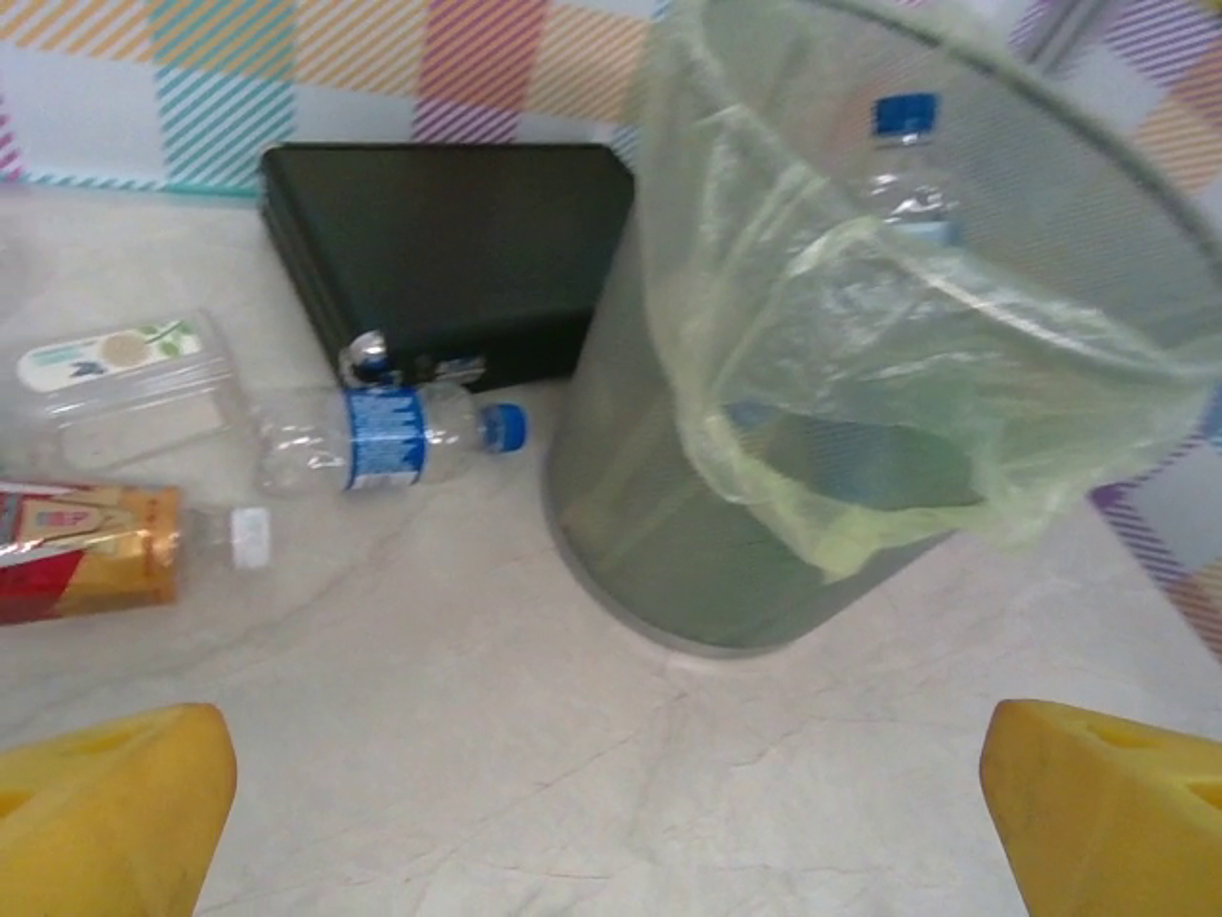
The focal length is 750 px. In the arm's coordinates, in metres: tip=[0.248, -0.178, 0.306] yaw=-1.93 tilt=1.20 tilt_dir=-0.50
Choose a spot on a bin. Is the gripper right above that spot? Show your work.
Bin: pixel (764, 554)
Spot straight below the gripper: below the image
Error right in the image ≈ 0.137 m
Error up in the image ≈ 0.161 m
Image right, in the arm's axes = (cos(yaw), sin(yaw)) = (cos(-1.93), sin(-1.93)) = (-0.352, -0.936)
Image up, in the arm's axes = (-sin(yaw), cos(yaw)) = (0.936, -0.352)
Move = error right × image right + error up × image up = 0.137 × (-0.352, -0.936) + 0.161 × (0.936, -0.352) = (0.102, -0.185) m
Goal = tip + move = (0.248, -0.178) + (0.102, -0.185) = (0.350, -0.363) m
Distance to move = √(0.102² + (-0.185)²) = 0.211 m
Lined up (within 0.02 m)? 0.211 ≥ 0.02, so no
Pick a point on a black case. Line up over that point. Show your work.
Black case: pixel (449, 249)
Spot straight below the gripper: below the image
Error right in the image ≈ -0.031 m
Error up in the image ≈ 0.395 m
Image right, in the arm's axes = (cos(yaw), sin(yaw)) = (cos(-1.93), sin(-1.93)) = (-0.352, -0.936)
Image up, in the arm's axes = (-sin(yaw), cos(yaw)) = (0.936, -0.352)
Move = error right × image right + error up × image up = -0.031 × (-0.352, -0.936) + 0.395 × (0.936, -0.352) = (0.381, -0.110) m
Goal = tip + move = (0.248, -0.178) + (0.381, -0.110) = (0.629, -0.288) m
Distance to move = √(0.381² + (-0.110)²) = 0.397 m
Lined up before the move (within 0.02 m)? 0.397 ≥ 0.02, so no
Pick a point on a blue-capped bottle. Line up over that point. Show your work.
Blue-capped bottle: pixel (392, 436)
Spot straight below the gripper: below the image
Error right in the image ≈ -0.038 m
Error up in the image ≈ 0.243 m
Image right, in the arm's axes = (cos(yaw), sin(yaw)) = (cos(-1.93), sin(-1.93)) = (-0.352, -0.936)
Image up, in the arm's axes = (-sin(yaw), cos(yaw)) = (0.936, -0.352)
Move = error right × image right + error up × image up = -0.038 × (-0.352, -0.936) + 0.243 × (0.936, -0.352) = (0.241, -0.050) m
Goal = tip + move = (0.248, -0.178) + (0.241, -0.050) = (0.489, -0.228) m
Distance to move = √(0.241² + (-0.050)²) = 0.246 m
Lined up before the move (within 0.02 m)? 0.246 ≥ 0.02, so no
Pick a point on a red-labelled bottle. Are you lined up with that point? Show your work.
Red-labelled bottle: pixel (86, 554)
Spot straight below the gripper: below the image
Error right in the image ≈ -0.149 m
Error up in the image ≈ 0.144 m
Image right, in the arm's axes = (cos(yaw), sin(yaw)) = (cos(-1.93), sin(-1.93)) = (-0.352, -0.936)
Image up, in the arm's axes = (-sin(yaw), cos(yaw)) = (0.936, -0.352)
Move = error right × image right + error up × image up = -0.149 × (-0.352, -0.936) + 0.144 × (0.936, -0.352) = (0.187, 0.089) m
Goal = tip + move = (0.248, -0.178) + (0.187, 0.089) = (0.435, -0.089) m
Distance to move = √(0.187² + 0.089²) = 0.207 m
Lined up (within 0.02 m)? 0.207 ≥ 0.02, so no
